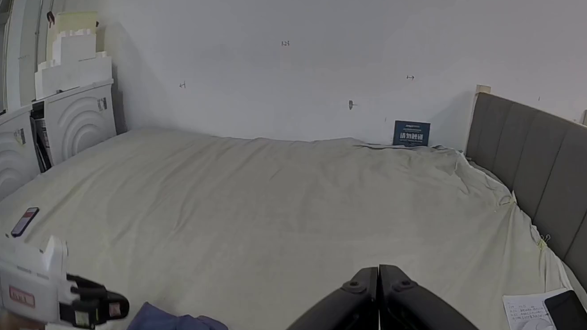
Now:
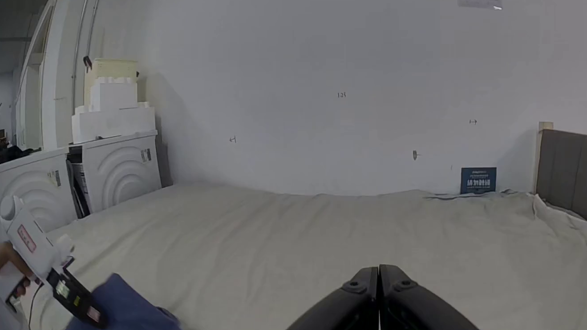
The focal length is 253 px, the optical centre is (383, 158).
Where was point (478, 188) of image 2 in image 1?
[410, 142]
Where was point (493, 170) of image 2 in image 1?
[427, 126]
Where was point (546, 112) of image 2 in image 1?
[485, 77]
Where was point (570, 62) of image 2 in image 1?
[520, 32]
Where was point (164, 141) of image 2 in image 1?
[119, 88]
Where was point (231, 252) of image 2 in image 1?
[170, 189]
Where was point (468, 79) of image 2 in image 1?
[410, 37]
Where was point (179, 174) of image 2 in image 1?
[132, 120]
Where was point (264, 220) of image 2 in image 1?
[203, 161]
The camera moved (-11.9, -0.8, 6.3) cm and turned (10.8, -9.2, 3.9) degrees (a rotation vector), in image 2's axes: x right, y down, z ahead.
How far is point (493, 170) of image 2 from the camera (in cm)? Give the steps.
Same point in image 1: (427, 126)
Lens distortion: too large to triangulate
Estimated depth ≈ 115.0 cm
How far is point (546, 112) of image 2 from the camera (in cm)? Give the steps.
Same point in image 1: (485, 77)
Lens distortion: too large to triangulate
Estimated depth ≈ 107.7 cm
